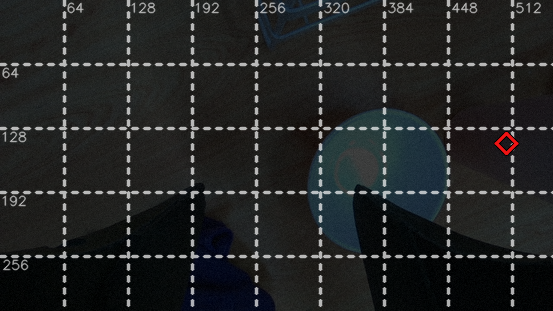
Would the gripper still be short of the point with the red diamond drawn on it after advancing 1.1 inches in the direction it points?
yes
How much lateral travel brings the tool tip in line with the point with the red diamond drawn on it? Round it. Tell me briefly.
Around 7 inches to the right.
